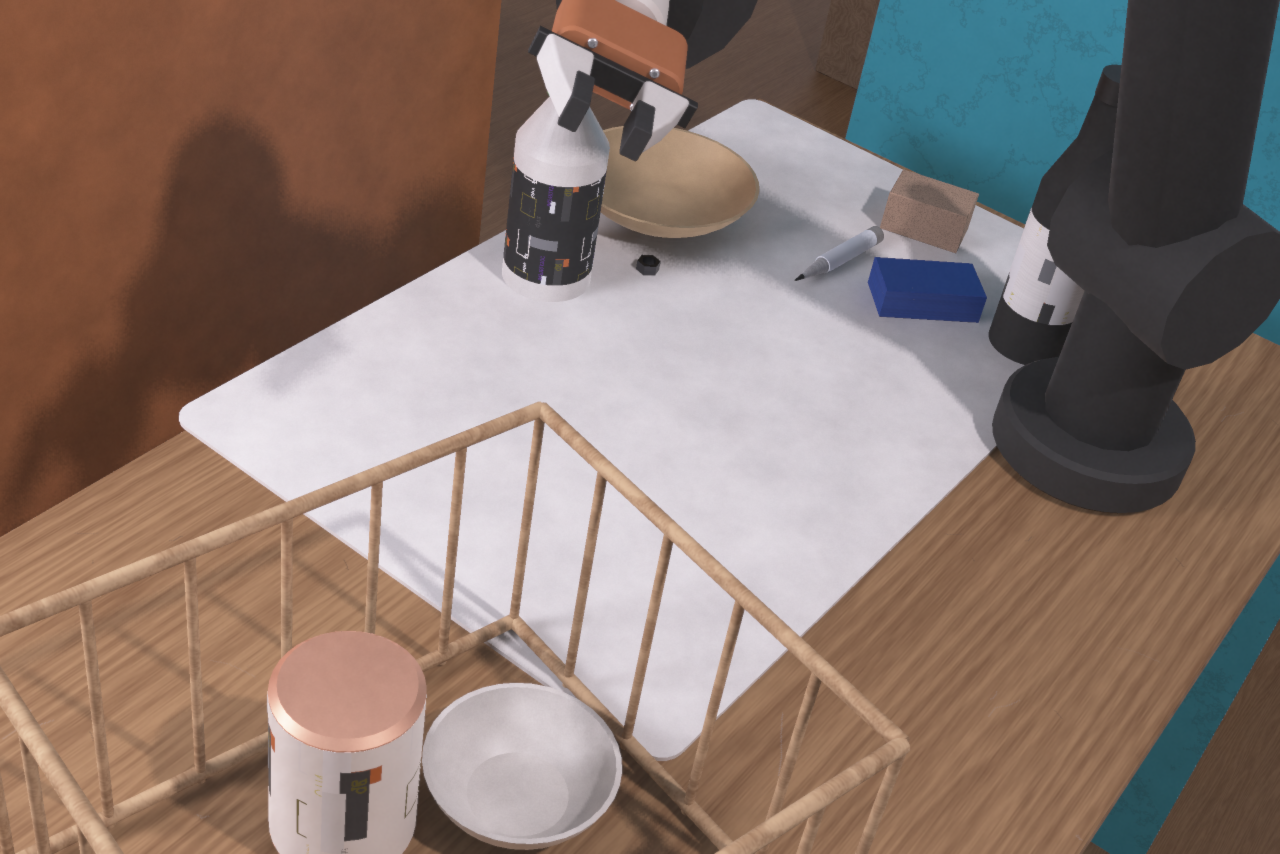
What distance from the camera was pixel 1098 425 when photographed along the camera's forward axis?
110.2 centimetres

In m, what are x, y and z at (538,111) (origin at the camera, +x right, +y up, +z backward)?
(-0.072, 0.222, -1.146)

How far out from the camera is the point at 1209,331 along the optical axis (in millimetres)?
1031

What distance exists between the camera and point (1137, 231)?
100.6 centimetres

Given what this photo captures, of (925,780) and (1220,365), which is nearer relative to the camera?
(925,780)

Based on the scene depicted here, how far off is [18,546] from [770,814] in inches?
18.56

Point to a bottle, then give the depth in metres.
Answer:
[554,206], 1.158 metres

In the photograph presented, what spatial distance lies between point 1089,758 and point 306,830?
0.453 m

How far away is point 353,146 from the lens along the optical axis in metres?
1.581

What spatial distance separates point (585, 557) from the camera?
86.1 centimetres

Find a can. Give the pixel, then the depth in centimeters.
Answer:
(345, 745), 74.2 centimeters

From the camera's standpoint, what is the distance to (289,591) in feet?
2.621

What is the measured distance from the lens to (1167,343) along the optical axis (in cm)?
101.6

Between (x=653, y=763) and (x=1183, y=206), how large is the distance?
1.502 ft

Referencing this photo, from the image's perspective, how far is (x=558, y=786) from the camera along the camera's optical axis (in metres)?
0.869

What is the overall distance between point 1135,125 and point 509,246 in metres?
0.461

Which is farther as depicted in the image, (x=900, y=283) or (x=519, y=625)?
(x=900, y=283)

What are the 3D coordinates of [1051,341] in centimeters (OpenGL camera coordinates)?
(30.9, 6.4, -122.1)

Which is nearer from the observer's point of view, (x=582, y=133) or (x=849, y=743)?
(x=849, y=743)
